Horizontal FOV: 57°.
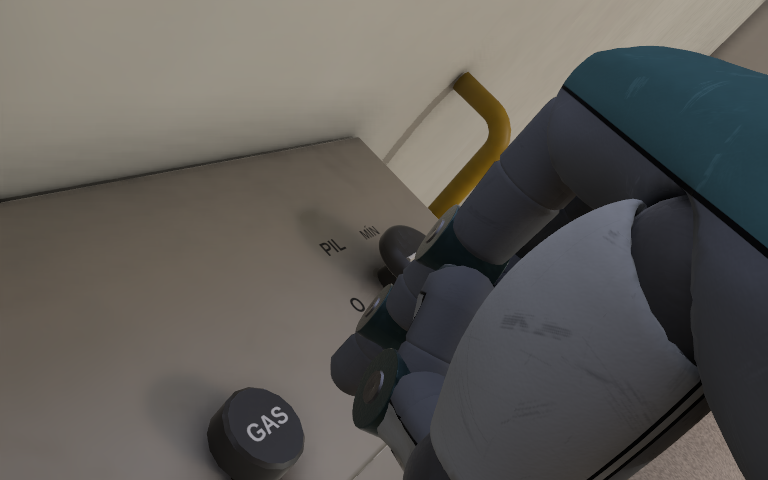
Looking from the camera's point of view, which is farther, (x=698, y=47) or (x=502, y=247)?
(x=698, y=47)

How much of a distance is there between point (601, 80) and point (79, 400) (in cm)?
15.8

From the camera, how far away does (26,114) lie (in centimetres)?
20.6

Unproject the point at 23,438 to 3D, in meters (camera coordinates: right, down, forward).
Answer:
(-0.090, 0.050, 0.176)

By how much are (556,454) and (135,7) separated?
177mm

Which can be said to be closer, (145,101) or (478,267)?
(478,267)

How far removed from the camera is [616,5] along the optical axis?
0.685 m

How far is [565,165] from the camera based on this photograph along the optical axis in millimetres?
116

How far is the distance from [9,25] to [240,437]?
0.125m

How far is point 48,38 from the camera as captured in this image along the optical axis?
18.9cm

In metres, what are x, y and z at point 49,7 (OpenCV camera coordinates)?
(-0.086, -0.060, 0.181)

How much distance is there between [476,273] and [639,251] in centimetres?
5.7

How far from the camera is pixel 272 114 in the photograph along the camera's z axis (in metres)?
0.323

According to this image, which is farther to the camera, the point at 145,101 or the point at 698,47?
the point at 698,47

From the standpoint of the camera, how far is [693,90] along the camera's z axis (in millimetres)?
94

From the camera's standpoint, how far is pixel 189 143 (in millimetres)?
288

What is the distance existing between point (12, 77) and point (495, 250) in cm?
13.9

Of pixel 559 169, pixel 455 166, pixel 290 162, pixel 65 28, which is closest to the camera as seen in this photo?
pixel 559 169

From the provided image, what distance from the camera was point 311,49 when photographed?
30.2cm

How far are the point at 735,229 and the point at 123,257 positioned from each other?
209mm

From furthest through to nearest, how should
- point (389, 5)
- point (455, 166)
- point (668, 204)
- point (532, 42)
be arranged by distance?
point (455, 166) → point (532, 42) → point (389, 5) → point (668, 204)

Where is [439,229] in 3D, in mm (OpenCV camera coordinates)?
(12, -2, 154)

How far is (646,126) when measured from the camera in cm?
9.7
